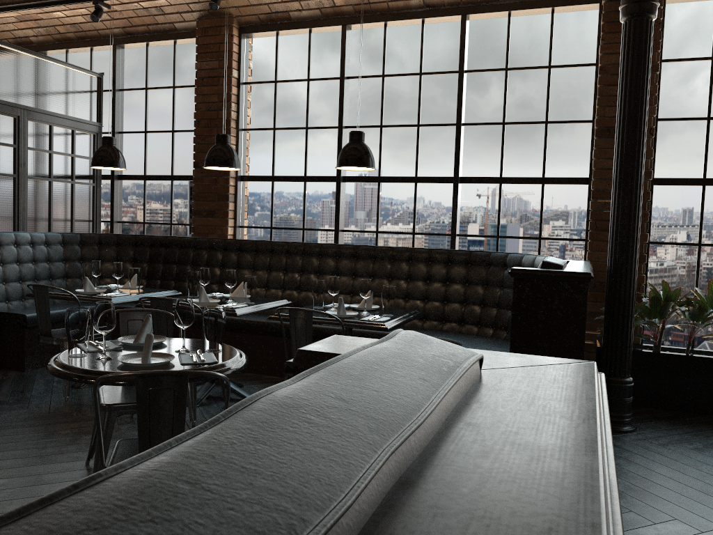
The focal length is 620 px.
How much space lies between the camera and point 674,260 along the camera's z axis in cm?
540

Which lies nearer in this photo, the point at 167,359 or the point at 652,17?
the point at 167,359

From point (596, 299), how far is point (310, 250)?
8.74 feet

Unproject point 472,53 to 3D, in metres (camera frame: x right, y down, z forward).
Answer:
(1.12, -2.05, 5.94)

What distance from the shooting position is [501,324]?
5094 millimetres

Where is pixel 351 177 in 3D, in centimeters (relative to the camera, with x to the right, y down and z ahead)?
(-5, -94, 641)

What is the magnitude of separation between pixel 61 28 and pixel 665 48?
658cm

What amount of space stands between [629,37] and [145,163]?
5355mm

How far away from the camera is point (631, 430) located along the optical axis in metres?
4.34

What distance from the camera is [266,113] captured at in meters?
6.75

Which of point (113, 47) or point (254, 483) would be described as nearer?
point (254, 483)

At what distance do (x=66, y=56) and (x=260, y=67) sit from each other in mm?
2744

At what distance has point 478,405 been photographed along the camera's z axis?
71 cm

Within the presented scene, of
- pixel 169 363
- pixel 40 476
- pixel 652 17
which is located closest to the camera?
pixel 169 363

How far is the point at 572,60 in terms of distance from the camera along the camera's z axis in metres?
5.63

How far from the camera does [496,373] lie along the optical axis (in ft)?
2.89

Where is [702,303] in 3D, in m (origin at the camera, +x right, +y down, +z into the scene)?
(2.76, 0.29, 4.92)

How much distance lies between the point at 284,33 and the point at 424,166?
7.03 ft

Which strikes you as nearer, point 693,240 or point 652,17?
point 652,17

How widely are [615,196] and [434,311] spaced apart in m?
1.83

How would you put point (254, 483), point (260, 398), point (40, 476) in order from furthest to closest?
point (40, 476) → point (260, 398) → point (254, 483)

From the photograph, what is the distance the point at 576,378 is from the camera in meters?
0.87

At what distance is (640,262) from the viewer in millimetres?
5317
